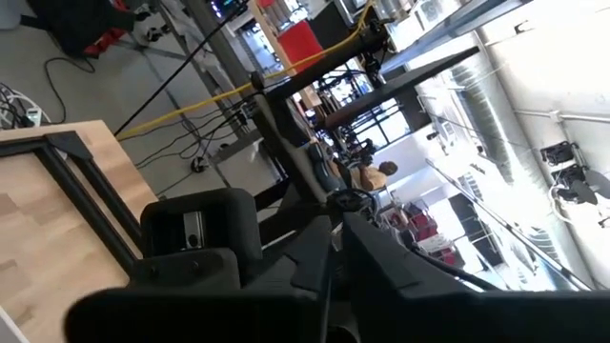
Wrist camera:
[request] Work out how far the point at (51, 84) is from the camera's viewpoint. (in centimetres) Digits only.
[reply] 151.3
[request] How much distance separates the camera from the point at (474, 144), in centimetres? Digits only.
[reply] 429.3
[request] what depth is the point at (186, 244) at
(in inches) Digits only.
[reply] 6.7
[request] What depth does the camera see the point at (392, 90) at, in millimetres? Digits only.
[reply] 836
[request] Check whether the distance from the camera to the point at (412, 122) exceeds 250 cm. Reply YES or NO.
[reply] YES
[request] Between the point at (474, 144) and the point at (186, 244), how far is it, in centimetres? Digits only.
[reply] 479.1
